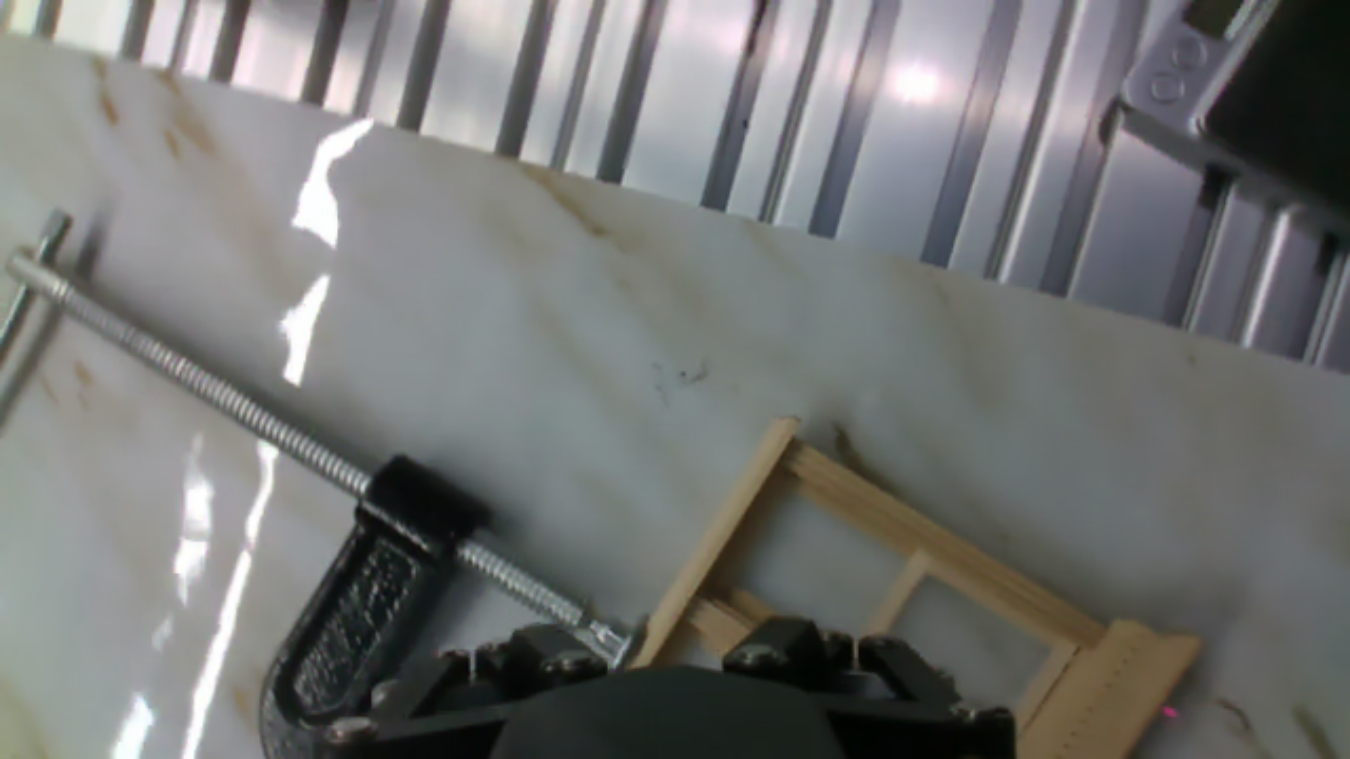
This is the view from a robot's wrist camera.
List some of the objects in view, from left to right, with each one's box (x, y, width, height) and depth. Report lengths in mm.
- wooden frame: [635, 420, 565, 339], 303 mm
- digital scale: [1124, 0, 226, 238], 301 mm

